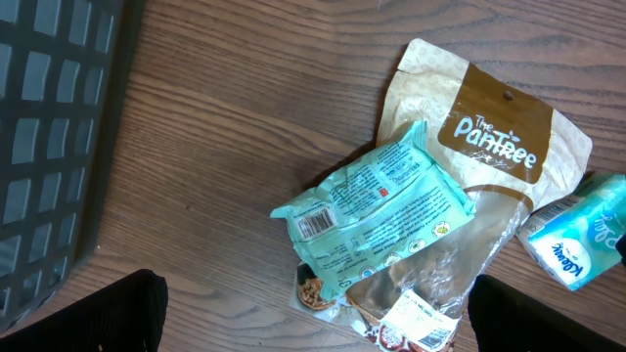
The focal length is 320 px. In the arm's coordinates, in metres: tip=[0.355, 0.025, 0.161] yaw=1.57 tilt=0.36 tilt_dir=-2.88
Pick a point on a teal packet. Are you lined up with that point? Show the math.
Teal packet: at (389, 203)
Where the gripper would land: (330, 203)
Gap right in the image ≈ 0.040 m
Gap up in the image ≈ 0.003 m
Image right, in the arm's axes = (cos(yaw), sin(yaw)) = (cos(1.57), sin(1.57)) = (0.001, 1.000)
Image up, in the arm's axes = (-sin(yaw), cos(yaw)) = (-1.000, 0.001)
Move = gap right × image right + gap up × image up = 0.040 × (0.001, 1.000) + 0.003 × (-1.000, 0.001) = (-0.003, 0.040) m
Target = tip + move = (0.355, 0.025) + (-0.003, 0.040) = (0.352, 0.065) m
Length of the move = √((-0.003)² + 0.040²) = 0.040 m
Lined up (within 0.02 m)? 0.040 ≥ 0.02, so no
